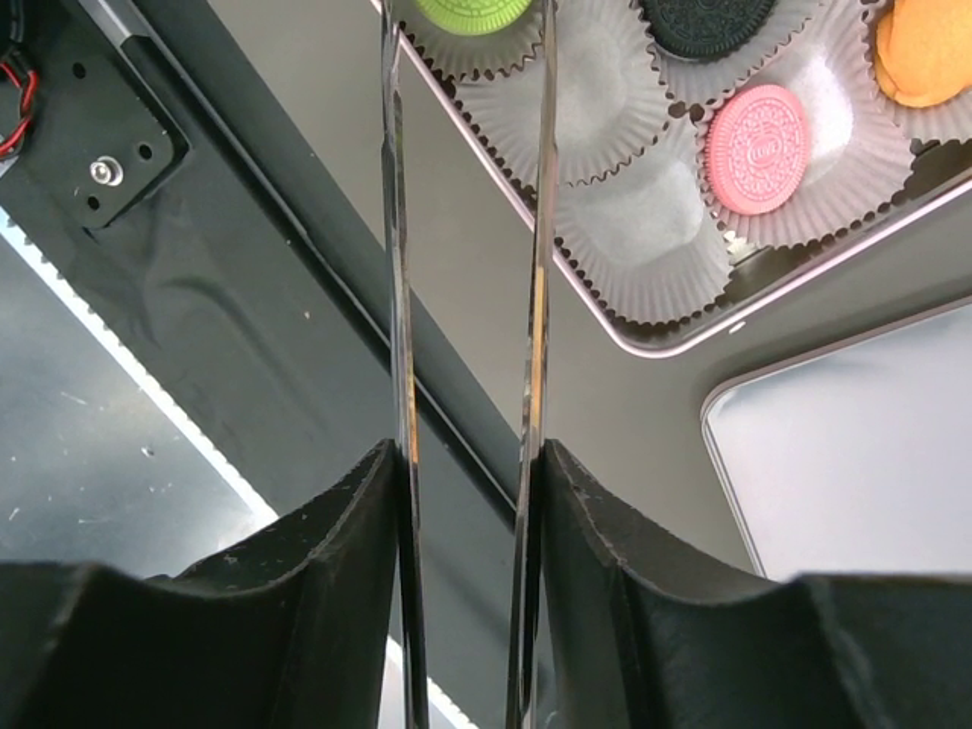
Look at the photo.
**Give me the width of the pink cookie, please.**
3.5 cm

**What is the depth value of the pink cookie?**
20.5 cm

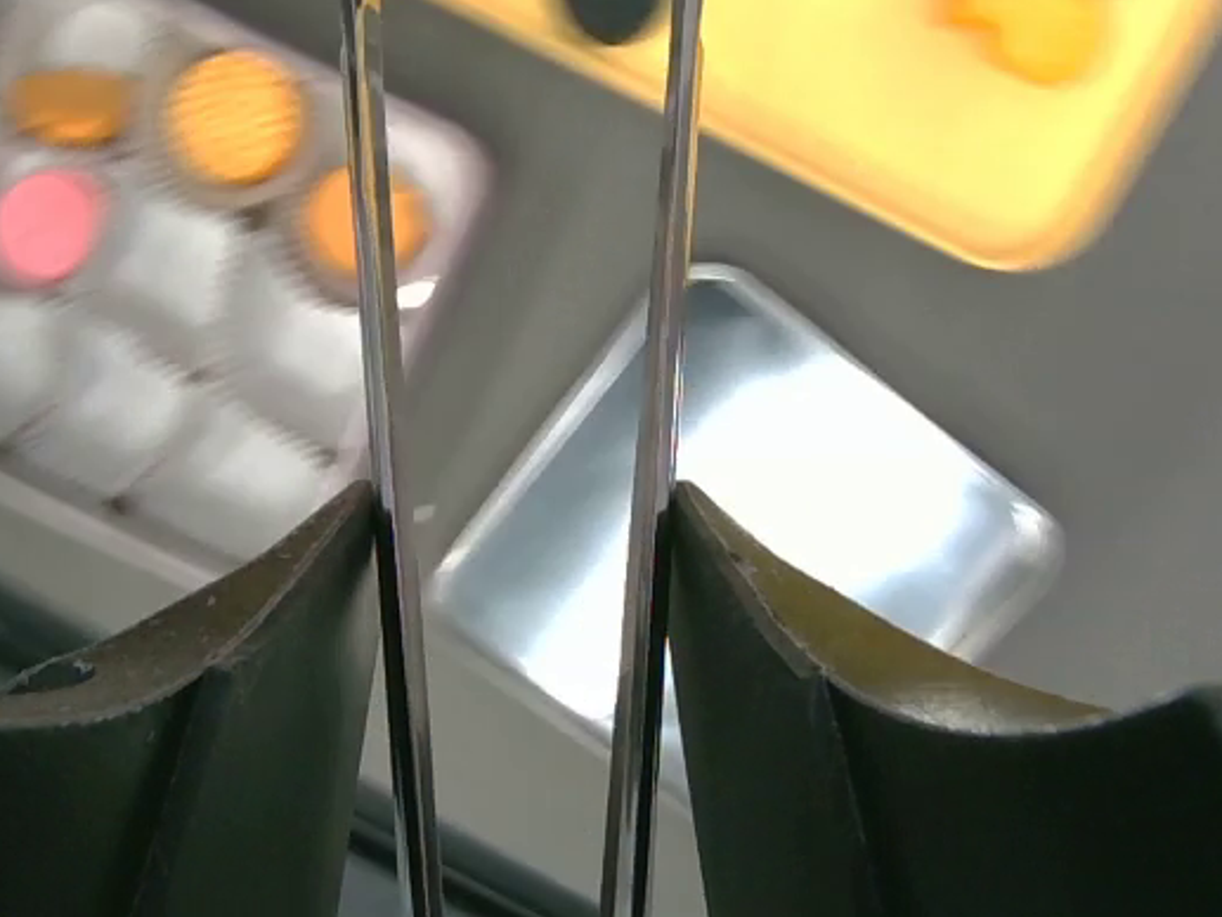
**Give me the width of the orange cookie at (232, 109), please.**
4.8 cm

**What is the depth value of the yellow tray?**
34.1 cm

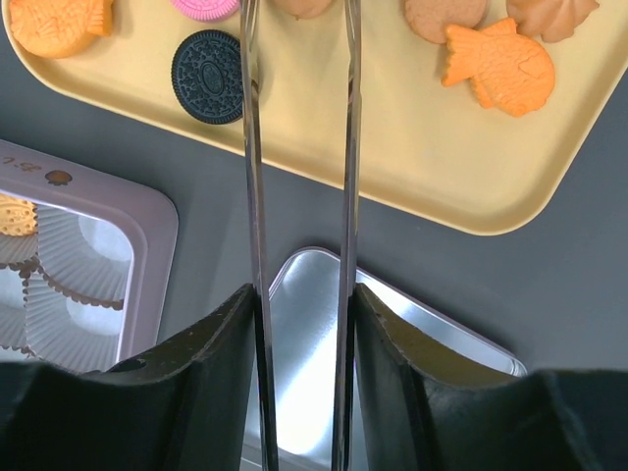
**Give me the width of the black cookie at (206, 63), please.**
3.7 cm

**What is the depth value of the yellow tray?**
22.1 cm

